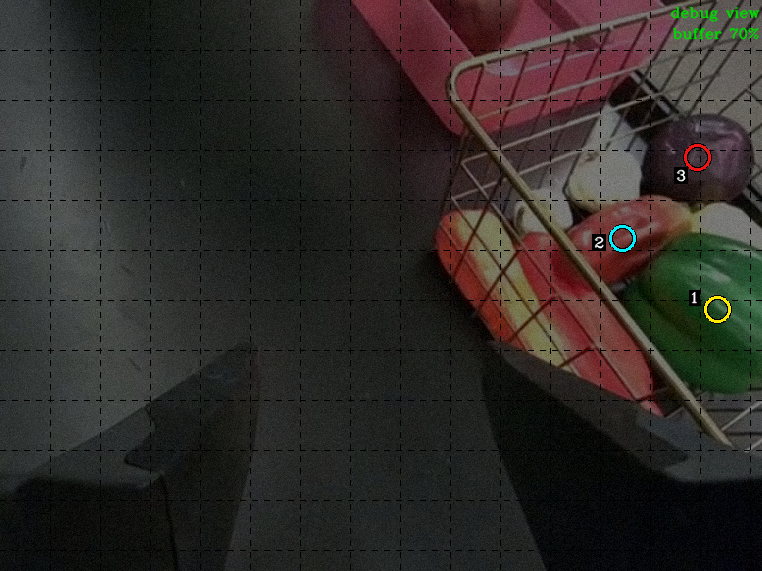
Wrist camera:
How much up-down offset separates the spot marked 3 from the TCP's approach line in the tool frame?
Up: 0.5 in.
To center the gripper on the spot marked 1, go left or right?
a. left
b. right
b
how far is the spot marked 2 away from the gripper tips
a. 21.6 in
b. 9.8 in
b
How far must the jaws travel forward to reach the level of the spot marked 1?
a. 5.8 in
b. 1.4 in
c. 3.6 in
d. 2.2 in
a
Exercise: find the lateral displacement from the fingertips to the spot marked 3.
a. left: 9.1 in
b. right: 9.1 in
b
